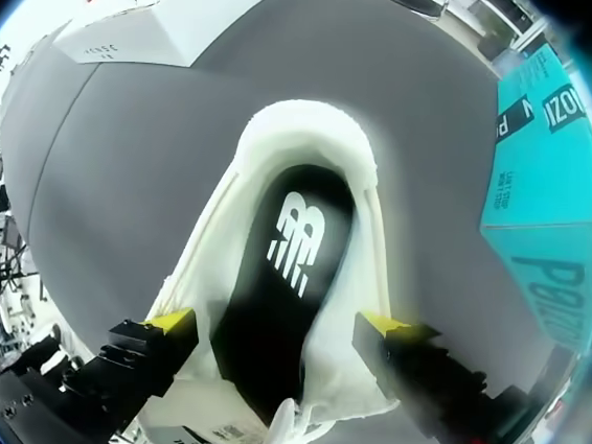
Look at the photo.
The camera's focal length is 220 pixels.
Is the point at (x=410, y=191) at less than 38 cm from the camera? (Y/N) Y
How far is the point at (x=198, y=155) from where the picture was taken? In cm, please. 17.8 cm
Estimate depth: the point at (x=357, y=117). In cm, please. 17.9 cm
